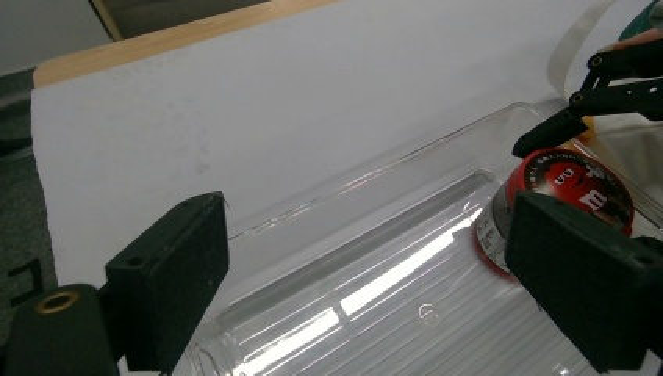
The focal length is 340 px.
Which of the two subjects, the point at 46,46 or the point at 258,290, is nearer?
the point at 258,290

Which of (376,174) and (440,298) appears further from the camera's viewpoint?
(376,174)

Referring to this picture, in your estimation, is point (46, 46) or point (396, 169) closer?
point (396, 169)

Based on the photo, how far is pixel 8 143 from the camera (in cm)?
107.0

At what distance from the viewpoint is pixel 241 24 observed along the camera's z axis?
0.44 metres

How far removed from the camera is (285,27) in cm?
41.7

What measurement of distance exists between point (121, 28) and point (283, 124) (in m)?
1.50

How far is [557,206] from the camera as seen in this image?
82 millimetres

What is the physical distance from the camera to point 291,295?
234mm

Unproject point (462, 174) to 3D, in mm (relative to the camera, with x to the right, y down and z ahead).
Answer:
(114, -12, 296)

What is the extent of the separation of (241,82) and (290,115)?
0.07 metres

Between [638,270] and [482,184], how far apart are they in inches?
9.58

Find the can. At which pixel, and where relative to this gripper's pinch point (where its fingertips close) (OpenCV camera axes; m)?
[568,188], offset (0.126, -0.007, 0.079)

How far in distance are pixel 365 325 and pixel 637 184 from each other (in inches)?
8.39

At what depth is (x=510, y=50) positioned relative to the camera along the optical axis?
40.4 centimetres

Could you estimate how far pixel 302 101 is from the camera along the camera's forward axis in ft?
1.13

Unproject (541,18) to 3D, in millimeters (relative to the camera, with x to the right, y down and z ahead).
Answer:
(280, -227, 449)

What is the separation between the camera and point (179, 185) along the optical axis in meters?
0.28
